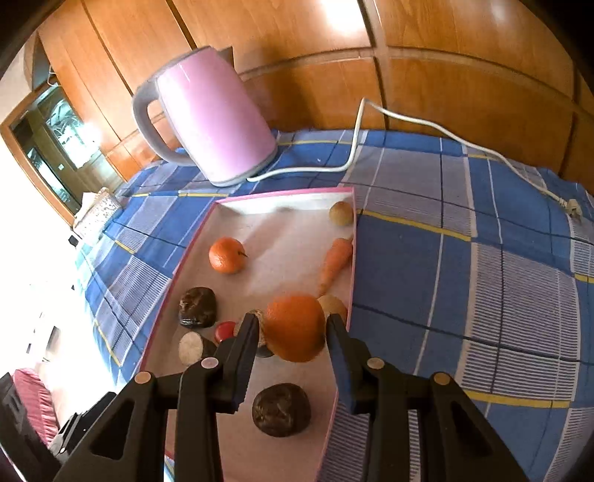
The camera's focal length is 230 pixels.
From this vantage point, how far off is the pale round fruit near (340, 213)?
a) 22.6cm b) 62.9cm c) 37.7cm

a

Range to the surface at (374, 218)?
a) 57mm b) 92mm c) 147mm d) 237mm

d

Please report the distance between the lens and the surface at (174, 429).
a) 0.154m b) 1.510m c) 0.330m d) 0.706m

a

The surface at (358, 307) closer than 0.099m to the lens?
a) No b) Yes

a

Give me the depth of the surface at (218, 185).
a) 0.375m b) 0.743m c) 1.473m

a

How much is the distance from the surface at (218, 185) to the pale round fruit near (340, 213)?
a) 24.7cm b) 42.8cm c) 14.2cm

a

